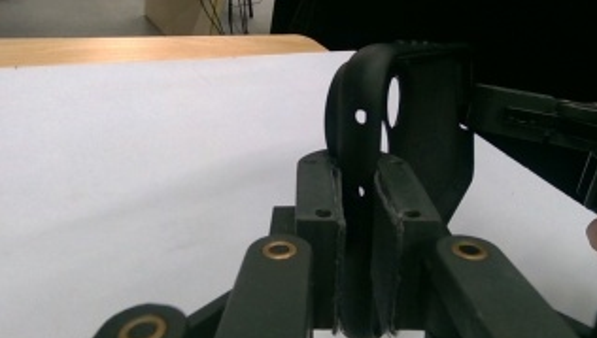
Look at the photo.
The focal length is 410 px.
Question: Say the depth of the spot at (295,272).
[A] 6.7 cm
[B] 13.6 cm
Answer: A

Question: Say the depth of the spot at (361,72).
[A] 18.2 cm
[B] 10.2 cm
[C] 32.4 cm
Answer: B

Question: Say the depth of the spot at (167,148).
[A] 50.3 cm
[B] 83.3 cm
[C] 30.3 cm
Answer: C

